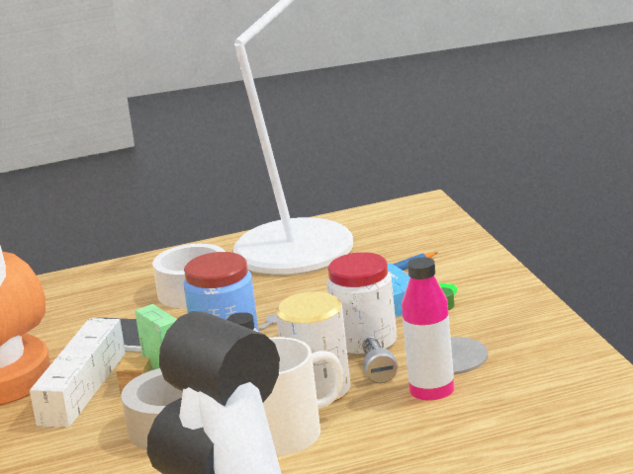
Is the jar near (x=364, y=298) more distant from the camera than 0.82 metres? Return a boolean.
True

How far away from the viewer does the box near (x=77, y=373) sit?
1.97 metres

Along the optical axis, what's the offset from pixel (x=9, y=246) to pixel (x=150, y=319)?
-2.36 metres

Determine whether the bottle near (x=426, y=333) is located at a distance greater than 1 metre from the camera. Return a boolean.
True

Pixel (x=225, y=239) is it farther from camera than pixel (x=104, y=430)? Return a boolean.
True

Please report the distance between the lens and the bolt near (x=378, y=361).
1.95 metres

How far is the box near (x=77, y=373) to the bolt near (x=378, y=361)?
0.34 metres

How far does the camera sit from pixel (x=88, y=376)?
2.00 metres

